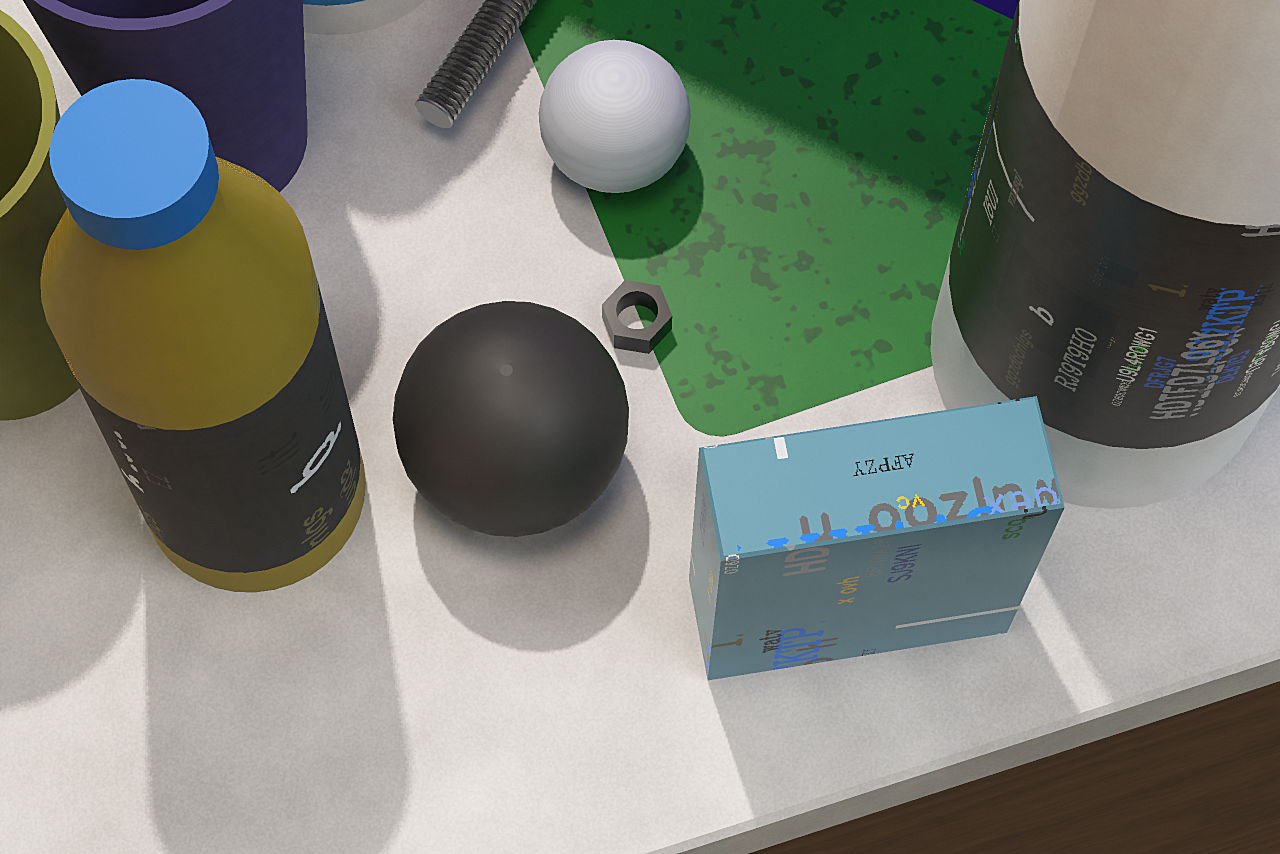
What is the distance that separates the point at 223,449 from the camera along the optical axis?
1.756 ft

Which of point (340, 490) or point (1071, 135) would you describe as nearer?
point (1071, 135)

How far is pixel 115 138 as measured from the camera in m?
0.469

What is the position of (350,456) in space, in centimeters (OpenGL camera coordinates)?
(-7.0, -0.7, -59.9)

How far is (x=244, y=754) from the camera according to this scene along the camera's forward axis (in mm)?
603

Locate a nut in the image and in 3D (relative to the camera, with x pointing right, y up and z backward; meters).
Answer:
(640, 298), at (0.000, 0.034, -0.647)

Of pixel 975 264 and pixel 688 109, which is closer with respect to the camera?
pixel 975 264

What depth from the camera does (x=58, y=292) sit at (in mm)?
504

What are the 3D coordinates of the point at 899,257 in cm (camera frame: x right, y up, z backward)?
(6.9, 4.5, -65.7)

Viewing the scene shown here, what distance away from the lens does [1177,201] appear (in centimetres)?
48.4

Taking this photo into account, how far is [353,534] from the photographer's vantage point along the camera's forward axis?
0.626 m

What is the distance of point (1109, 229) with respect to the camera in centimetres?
50.6

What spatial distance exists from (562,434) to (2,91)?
0.506 feet

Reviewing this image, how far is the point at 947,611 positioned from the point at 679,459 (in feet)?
0.277

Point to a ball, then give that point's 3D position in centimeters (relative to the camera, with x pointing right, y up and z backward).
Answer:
[614,116], at (-0.6, 7.9, -63.0)

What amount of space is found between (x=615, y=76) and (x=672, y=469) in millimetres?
101

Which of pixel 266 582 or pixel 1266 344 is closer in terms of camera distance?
pixel 1266 344

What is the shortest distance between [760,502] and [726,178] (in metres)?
0.155

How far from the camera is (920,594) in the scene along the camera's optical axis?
57.6 cm
